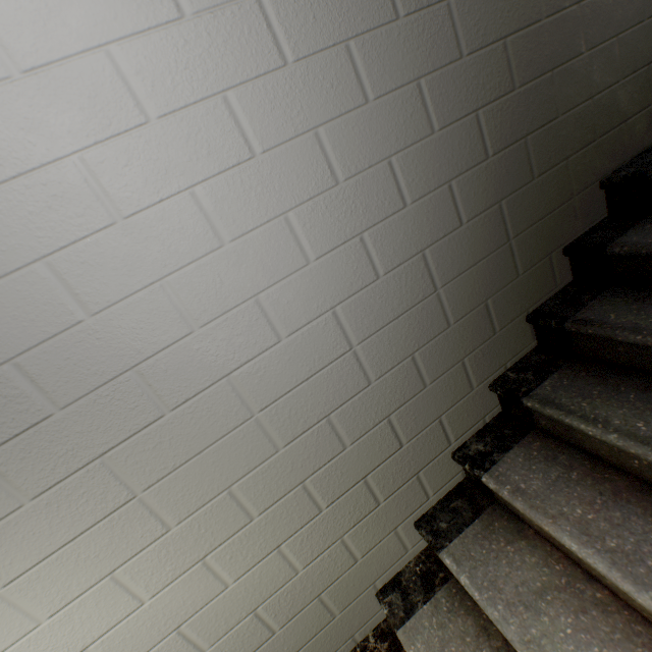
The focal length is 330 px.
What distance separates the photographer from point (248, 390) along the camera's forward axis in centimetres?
103

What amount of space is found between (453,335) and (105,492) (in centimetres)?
129

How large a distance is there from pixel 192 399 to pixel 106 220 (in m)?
0.53

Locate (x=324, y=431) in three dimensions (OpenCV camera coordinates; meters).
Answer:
(-0.01, 0.38, 1.17)

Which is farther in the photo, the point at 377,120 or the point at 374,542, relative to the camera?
the point at 374,542

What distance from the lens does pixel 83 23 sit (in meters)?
0.73

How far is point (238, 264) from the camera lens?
3.12 ft

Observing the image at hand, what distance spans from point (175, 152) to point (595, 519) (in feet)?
5.31

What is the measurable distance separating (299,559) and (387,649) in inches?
24.7

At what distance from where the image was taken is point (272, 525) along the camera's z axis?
117 centimetres

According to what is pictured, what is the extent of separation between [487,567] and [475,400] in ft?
1.99

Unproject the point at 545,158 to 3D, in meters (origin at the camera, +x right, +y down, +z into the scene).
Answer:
(0.89, -0.68, 1.32)

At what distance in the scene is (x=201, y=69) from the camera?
2.70 ft

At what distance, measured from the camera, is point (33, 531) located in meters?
0.88

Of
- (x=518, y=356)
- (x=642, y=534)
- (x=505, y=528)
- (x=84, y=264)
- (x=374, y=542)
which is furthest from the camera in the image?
(x=518, y=356)

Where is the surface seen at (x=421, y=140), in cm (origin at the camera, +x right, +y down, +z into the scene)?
(32, -62, 109)

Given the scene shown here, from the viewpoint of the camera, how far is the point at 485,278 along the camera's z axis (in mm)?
1321

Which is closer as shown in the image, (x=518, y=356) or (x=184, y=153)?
(x=184, y=153)

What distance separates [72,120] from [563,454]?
5.96ft

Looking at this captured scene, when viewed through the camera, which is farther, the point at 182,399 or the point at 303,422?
the point at 303,422

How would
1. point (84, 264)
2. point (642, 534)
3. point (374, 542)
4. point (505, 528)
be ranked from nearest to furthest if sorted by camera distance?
1. point (84, 264)
2. point (642, 534)
3. point (505, 528)
4. point (374, 542)

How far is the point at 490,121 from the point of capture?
118 centimetres

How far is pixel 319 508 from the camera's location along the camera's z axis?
1229 millimetres
